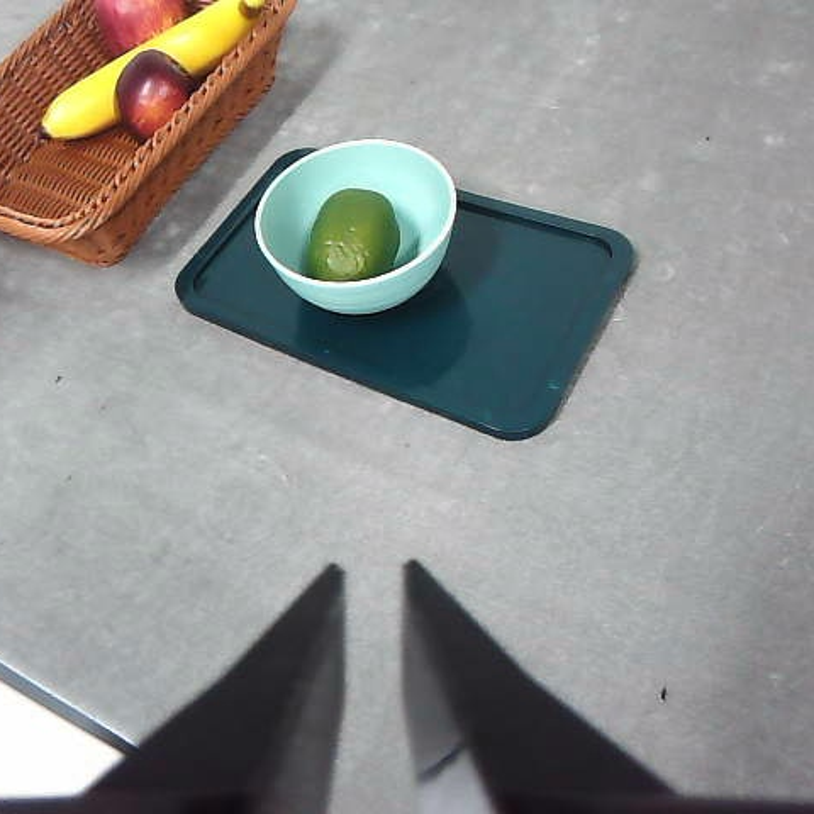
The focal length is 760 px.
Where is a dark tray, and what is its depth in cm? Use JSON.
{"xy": [509, 329], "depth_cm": 45.4}
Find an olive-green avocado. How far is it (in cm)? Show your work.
Position in the image: (351, 234)
Opposite edges: (311, 229), (400, 245)
Size in the image = √((400 − 311)² + (245 − 229)²) = 90 px
Real size ≈ 5.5 cm
Depth = focal length × real size / size in the image = 760 × 5.5 / 90 = 46.4 cm
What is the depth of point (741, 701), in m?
0.33
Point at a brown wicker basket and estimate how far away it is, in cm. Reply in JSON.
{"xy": [34, 168], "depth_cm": 59.8}
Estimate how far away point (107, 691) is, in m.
0.38
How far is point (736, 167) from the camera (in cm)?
50.2
